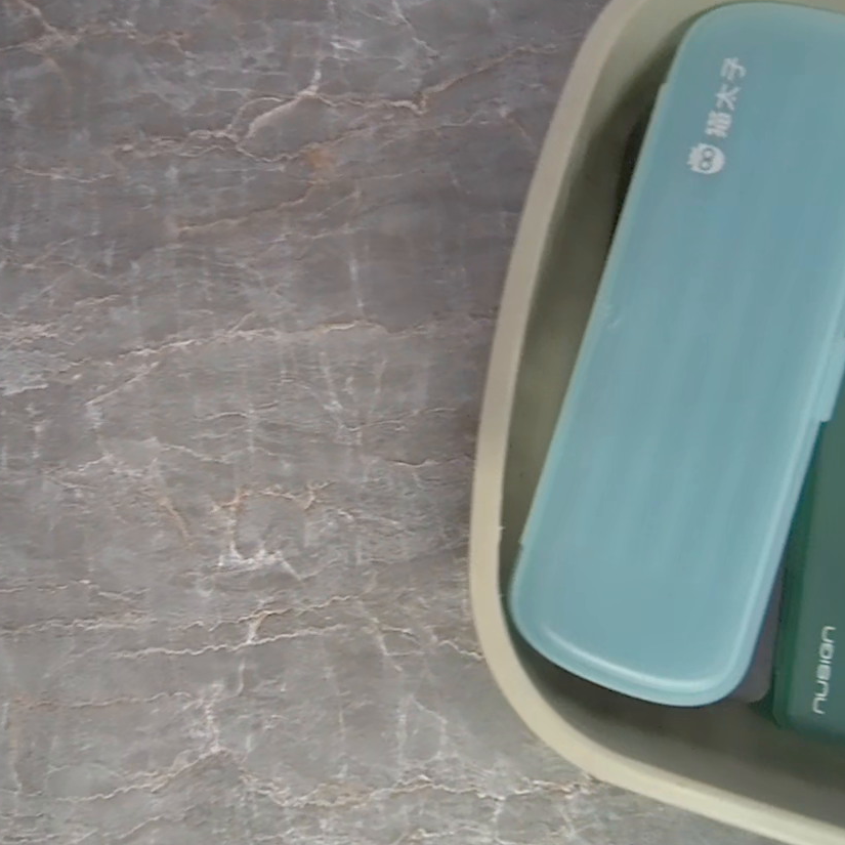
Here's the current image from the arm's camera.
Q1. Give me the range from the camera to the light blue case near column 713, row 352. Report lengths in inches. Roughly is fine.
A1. 9 in

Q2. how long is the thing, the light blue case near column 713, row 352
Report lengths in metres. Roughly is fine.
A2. 0.22 m

